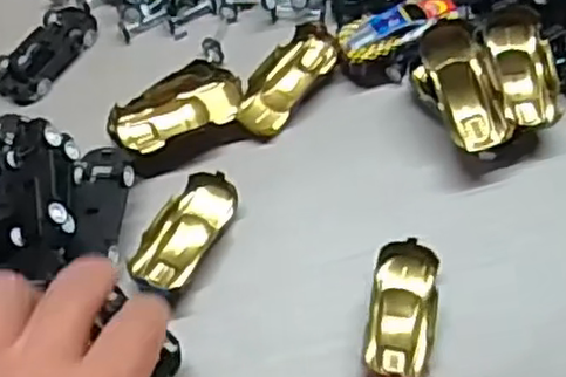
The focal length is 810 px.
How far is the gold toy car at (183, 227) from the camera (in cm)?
37.1
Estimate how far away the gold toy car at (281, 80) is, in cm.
41.7
